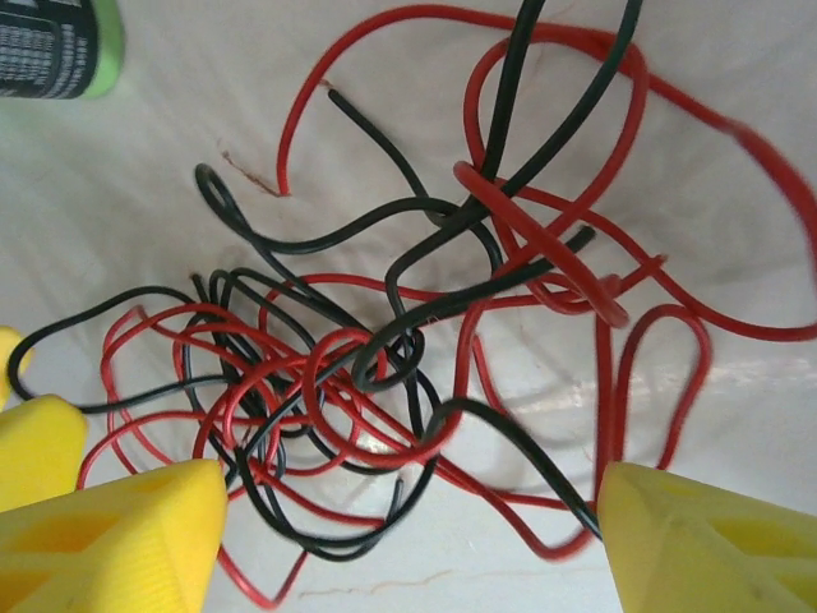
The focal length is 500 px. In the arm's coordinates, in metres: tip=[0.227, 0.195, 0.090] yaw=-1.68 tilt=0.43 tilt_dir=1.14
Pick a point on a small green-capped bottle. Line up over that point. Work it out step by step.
Small green-capped bottle: at (60, 45)
Going straight down, the gripper lands at: (511, 336)
Offset right in the picture ≈ -0.155 m
Offset up in the picture ≈ 0.092 m
Picture right, in the arm's axes = (cos(yaw), sin(yaw)) = (cos(-1.68), sin(-1.68)) = (-0.109, -0.994)
Picture up, in the arm's axes = (-sin(yaw), cos(yaw)) = (0.994, -0.109)
Move = offset right * picture right + offset up * picture up = -0.155 * (-0.109, -0.994) + 0.092 * (0.994, -0.109) = (0.108, 0.144) m
Target = tip + move = (0.227, 0.195) + (0.108, 0.144) = (0.335, 0.339) m
Length of the move = sqrt(0.108^2 + 0.144^2) = 0.180 m
Lined up before moving (within 0.02 m)? 0.180 >= 0.02, so no
